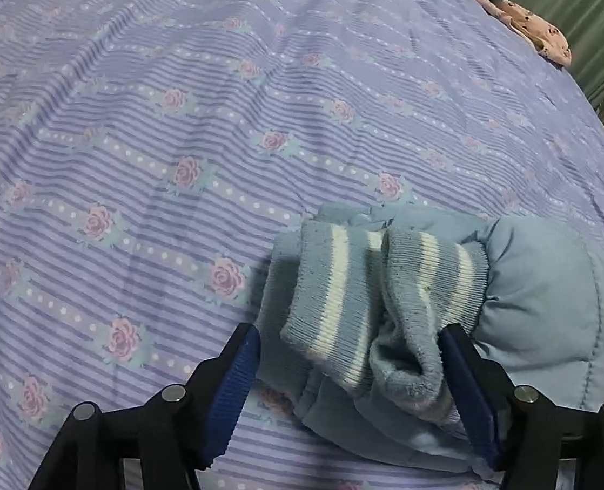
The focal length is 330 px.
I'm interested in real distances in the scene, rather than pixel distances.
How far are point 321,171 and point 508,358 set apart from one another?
0.159 meters

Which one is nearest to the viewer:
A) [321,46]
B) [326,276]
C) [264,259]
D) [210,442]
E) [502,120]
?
[210,442]

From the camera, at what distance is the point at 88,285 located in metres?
0.151

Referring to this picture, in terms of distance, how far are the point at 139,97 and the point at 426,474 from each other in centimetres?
30.9

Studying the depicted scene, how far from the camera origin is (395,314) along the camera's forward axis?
0.104 metres

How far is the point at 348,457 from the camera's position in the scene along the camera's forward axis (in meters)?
0.145

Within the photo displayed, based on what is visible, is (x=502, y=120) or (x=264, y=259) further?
(x=502, y=120)

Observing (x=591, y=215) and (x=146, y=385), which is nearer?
(x=146, y=385)

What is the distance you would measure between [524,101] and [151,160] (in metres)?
0.514

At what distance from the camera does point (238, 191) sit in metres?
0.194

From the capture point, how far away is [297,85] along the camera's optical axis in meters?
0.246

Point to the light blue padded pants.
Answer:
(540, 303)

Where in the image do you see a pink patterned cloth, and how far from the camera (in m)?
[536,22], 0.695 m

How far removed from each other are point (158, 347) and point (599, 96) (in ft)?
8.239

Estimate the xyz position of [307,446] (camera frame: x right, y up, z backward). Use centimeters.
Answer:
(0.0, -10.0, -14.4)

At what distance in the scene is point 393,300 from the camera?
0.346ft

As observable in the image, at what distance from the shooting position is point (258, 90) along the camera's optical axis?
0.232 metres

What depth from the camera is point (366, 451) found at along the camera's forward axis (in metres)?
0.135

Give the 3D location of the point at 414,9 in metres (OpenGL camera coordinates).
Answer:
(0.172, 0.396, -0.430)
